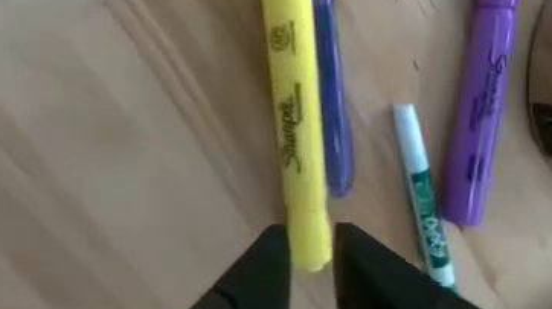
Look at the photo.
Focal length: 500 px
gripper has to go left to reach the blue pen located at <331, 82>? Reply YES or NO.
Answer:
NO.
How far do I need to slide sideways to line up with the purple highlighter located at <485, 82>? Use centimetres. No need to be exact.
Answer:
8 centimetres to the right.
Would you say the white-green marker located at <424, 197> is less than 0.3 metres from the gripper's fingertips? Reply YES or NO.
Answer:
YES.
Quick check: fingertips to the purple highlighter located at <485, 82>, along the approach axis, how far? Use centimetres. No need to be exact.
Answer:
~11 centimetres.
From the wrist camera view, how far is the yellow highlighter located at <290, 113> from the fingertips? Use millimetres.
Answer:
~87 millimetres.
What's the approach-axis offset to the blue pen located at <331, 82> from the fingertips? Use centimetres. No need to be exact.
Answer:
~10 centimetres.
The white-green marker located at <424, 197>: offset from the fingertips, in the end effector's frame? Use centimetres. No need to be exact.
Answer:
6 centimetres to the right, 4 centimetres down, 10 centimetres forward.
